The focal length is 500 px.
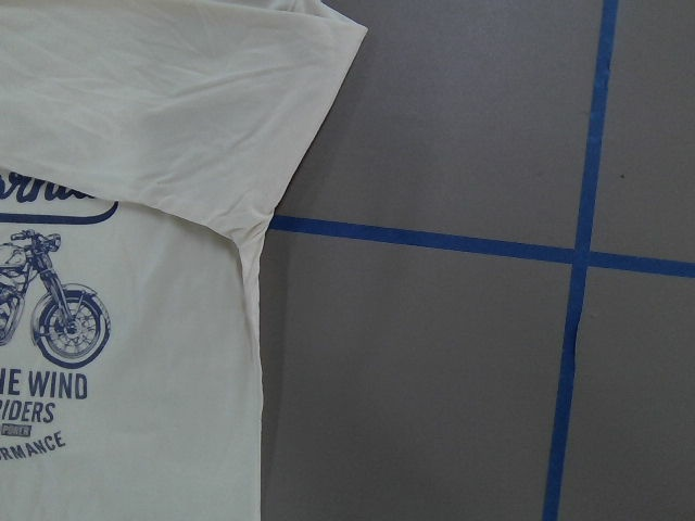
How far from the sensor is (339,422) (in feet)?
1.084

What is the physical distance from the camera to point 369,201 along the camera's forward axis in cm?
33.3

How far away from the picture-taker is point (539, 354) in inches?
13.00

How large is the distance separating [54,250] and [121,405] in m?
0.111

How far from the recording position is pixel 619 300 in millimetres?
331

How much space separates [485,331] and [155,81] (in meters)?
0.273

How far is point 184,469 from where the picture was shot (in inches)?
12.91

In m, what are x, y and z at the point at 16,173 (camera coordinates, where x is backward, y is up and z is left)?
(-0.328, 0.056, 0.218)

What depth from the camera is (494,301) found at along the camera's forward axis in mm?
331

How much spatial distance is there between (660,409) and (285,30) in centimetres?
35.3

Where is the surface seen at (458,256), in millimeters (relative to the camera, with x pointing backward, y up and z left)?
(-332, 1, -73)

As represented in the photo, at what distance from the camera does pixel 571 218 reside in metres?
0.331

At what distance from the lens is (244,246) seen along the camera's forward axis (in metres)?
0.319

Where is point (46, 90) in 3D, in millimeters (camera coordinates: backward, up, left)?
(-331, 111, 200)

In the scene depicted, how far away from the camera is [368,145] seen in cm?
33.3

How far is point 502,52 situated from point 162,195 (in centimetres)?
24.3

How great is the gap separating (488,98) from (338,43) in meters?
0.105

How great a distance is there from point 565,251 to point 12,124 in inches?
14.67
